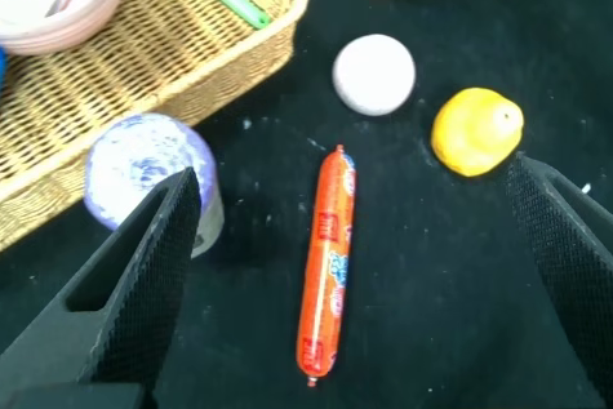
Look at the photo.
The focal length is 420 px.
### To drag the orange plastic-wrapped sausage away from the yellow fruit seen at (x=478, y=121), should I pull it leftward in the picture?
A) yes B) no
A) yes

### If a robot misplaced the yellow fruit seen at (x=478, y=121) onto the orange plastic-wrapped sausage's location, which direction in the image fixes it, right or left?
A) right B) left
A) right

